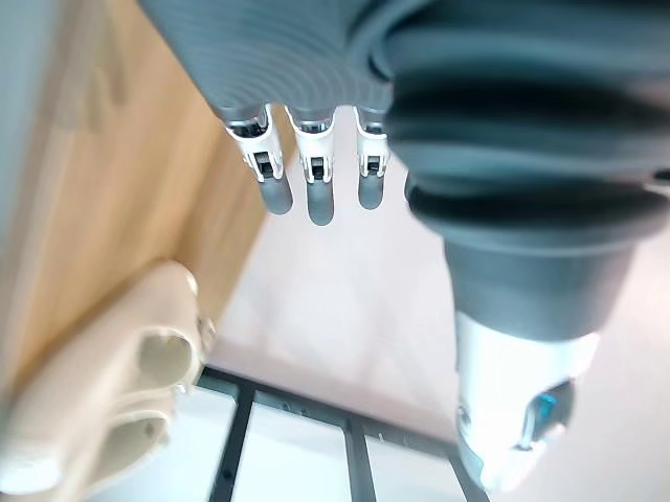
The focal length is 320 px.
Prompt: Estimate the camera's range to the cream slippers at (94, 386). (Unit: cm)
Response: It's about 20.9 cm away.

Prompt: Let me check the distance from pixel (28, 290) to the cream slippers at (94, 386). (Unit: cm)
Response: roughly 11.5 cm

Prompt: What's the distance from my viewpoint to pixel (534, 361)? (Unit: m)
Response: Roughly 0.059 m.

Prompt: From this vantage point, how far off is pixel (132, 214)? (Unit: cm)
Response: The depth is 22.1 cm.

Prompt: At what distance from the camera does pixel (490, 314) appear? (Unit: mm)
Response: That's 61 mm.

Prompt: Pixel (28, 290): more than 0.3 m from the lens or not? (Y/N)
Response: N.

